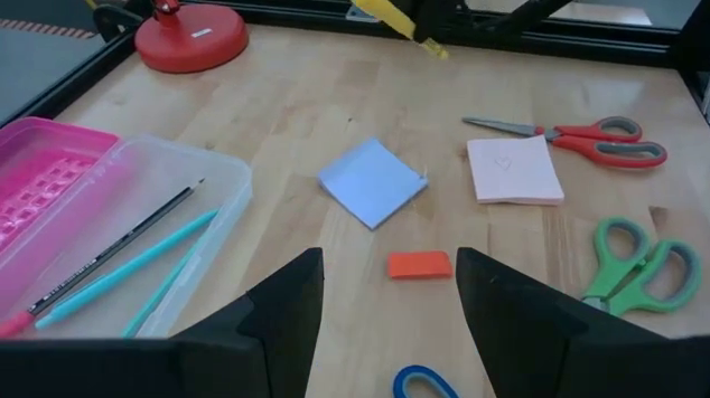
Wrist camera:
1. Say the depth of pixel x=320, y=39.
It's about 20.5 in away.
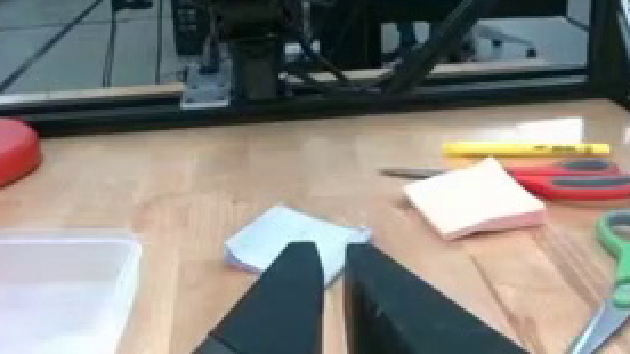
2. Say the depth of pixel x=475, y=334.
It's about 3.1 in away.
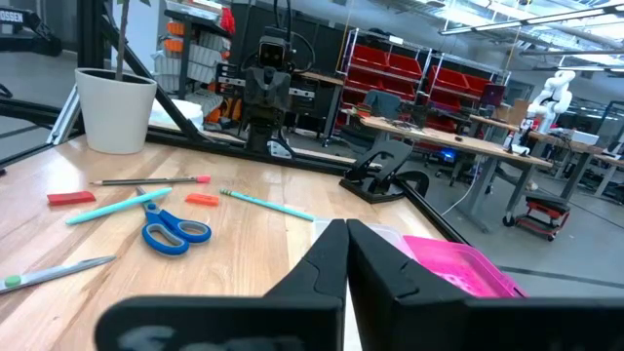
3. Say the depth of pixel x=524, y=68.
It's about 196.7 in away.
